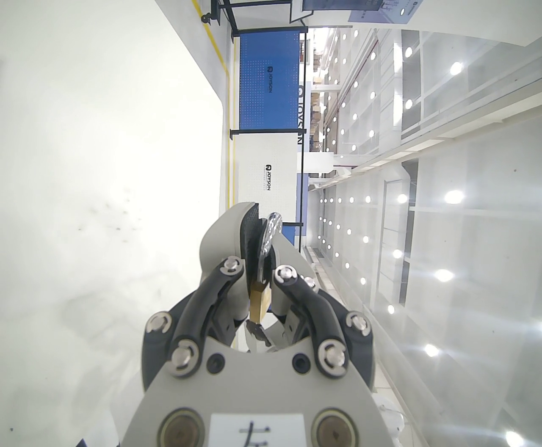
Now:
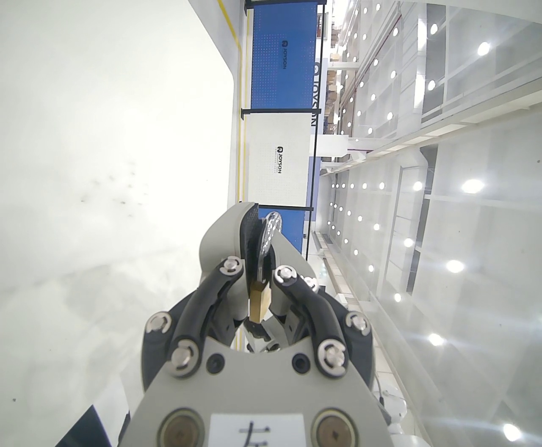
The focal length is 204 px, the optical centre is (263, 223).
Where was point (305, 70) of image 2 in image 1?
[290, 94]
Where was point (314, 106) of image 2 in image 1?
[300, 126]
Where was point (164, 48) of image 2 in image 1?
[158, 83]
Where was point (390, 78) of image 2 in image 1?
[370, 98]
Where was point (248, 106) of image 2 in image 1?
[236, 127]
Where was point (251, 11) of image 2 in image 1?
[238, 39]
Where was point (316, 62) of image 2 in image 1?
[300, 85]
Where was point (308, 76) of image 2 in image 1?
[292, 98]
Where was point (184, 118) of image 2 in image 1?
[176, 145]
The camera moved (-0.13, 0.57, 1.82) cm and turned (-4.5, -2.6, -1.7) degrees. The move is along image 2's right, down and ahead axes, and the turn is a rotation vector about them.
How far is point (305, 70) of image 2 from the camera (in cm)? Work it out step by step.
Same point in image 1: (290, 94)
Lens distortion: small
Without the rotation = (290, 94) rotated by (4.5, 2.6, 1.7) degrees = (306, 70)
Shift in x = 306 − 305 = 1 px, too small to triangulate
Depth by eye ≈ 276.3 cm
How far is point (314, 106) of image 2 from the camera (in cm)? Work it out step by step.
Same point in image 1: (300, 126)
Lens distortion: small
Without the rotation = (300, 126) rotated by (4.5, 2.6, 1.7) degrees = (315, 106)
Shift in x = 315 − 314 = 1 px, too small to triangulate
Depth by eye ≈ 285.6 cm
